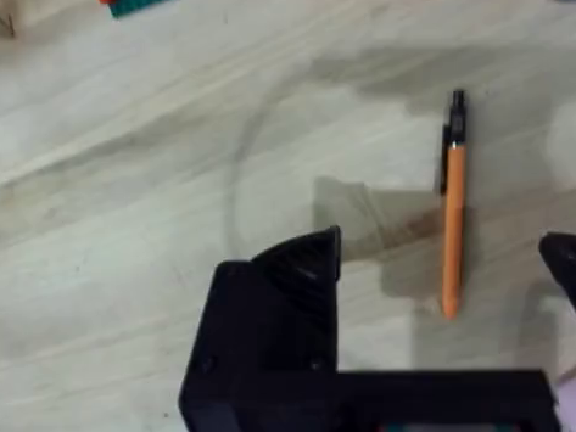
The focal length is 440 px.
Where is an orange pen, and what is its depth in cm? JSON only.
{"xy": [454, 138], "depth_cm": 28.1}
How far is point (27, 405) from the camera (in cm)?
37.6
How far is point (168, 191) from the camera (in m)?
0.325
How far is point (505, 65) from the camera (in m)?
0.277
